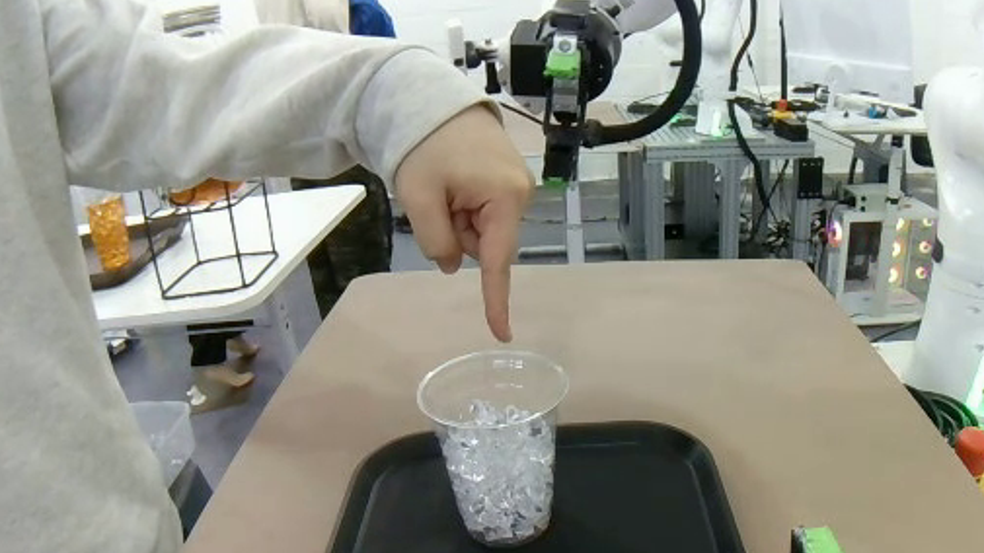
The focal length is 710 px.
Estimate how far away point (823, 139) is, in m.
2.429
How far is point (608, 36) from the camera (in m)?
0.567
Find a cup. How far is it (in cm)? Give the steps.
Position in the image: (492, 402)
Edge pixels: (473, 535), (497, 352)
Size in the image = √((497 - 473)² + (535 - 352)²) = 185 px
Physical size ≈ 12.1 cm
Depth = focal length · physical size / size in the image = 710 · 12.1 / 185 = 46.4 cm
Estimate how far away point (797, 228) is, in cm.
242.0
